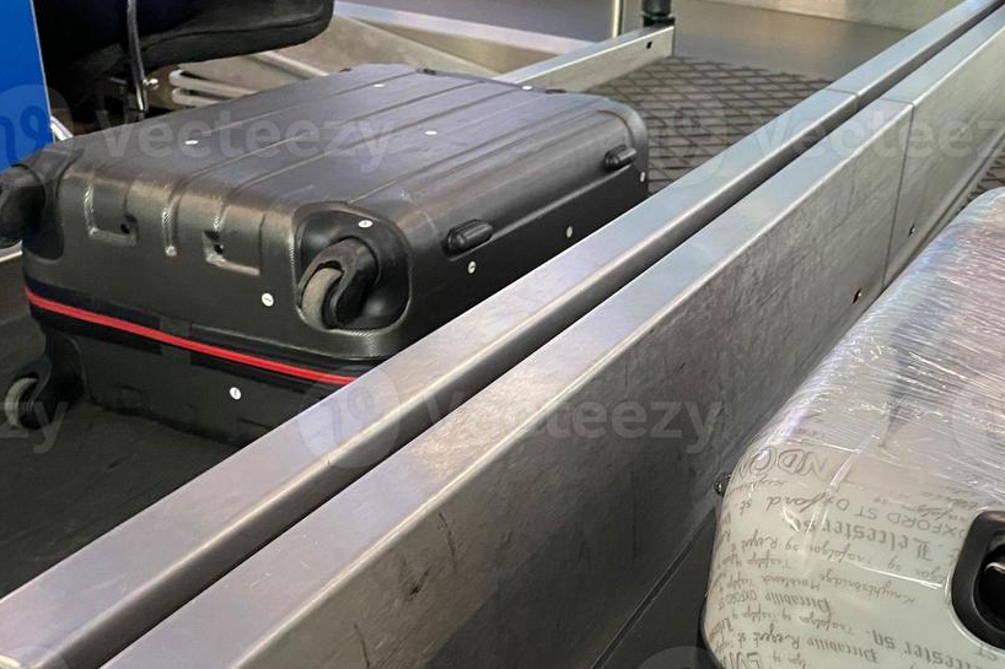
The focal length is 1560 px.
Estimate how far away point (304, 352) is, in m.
1.23
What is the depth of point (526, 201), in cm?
136.6
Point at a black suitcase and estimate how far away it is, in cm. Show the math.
Pixel: (293, 235)
Edges: (33, 307), (645, 138)
Span in pixels = sqrt((645 - 33)^2 + (307 - 138)^2) = 635 px
Real span ≈ 51.9 cm
Depth = focal length * real span / span in pixels = 1560 * 51.9 / 635 = 127.5 cm
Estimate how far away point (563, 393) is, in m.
0.92
